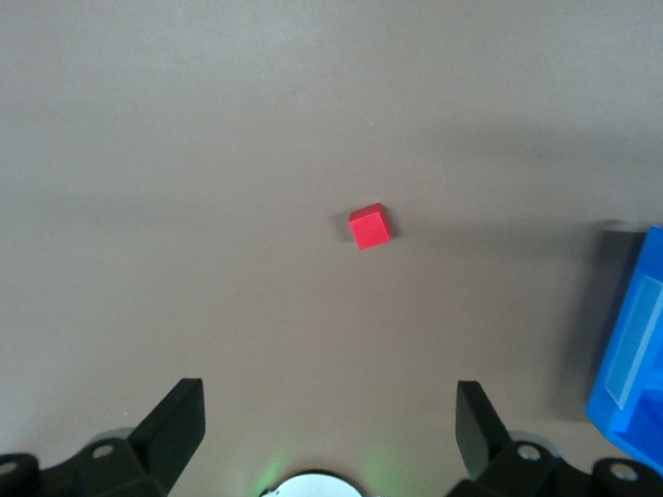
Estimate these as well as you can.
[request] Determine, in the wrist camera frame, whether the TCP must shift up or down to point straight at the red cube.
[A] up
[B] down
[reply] A
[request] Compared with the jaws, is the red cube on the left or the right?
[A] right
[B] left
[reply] A
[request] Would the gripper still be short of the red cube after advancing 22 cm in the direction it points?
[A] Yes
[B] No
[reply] A
